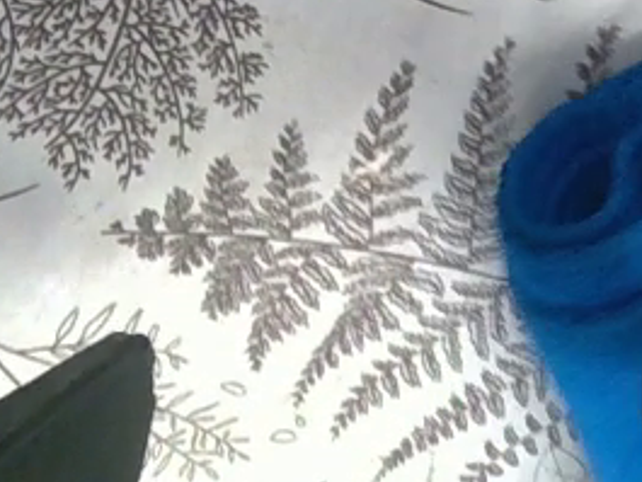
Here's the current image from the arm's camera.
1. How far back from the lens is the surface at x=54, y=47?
14.9 cm
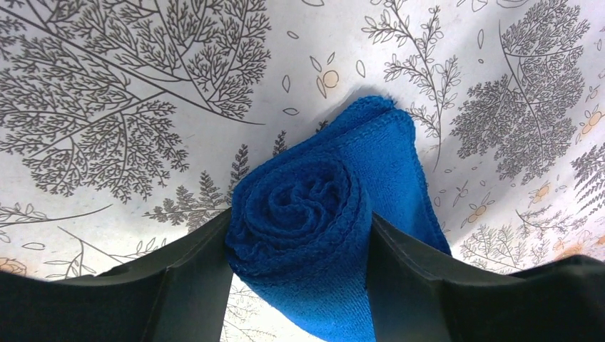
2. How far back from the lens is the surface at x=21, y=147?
10.5 cm
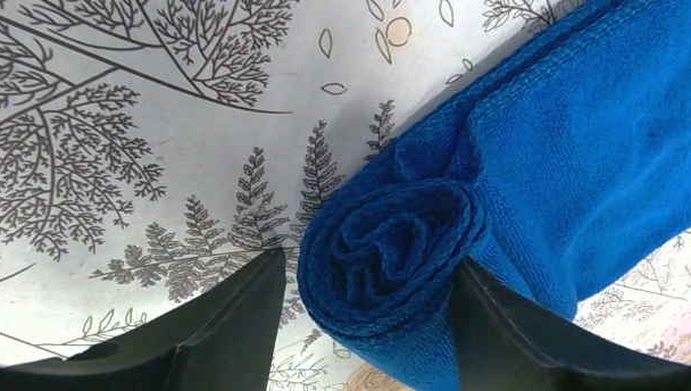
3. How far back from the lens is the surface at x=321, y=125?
13.0 cm
